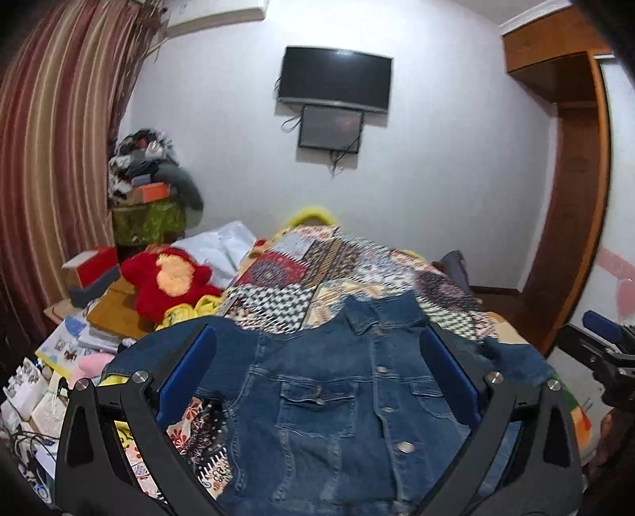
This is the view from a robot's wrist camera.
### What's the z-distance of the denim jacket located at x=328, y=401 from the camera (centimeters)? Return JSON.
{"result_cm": 34.6}

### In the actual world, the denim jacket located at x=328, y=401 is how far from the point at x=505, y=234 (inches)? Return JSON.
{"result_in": 84.9}

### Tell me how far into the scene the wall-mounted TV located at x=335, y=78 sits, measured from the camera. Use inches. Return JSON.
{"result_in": 50.4}

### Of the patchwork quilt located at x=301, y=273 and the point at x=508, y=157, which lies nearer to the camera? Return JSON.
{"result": "patchwork quilt located at x=301, y=273"}

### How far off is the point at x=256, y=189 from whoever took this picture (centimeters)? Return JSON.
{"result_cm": 165.5}

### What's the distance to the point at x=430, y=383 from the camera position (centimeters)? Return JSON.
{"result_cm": 36.5}

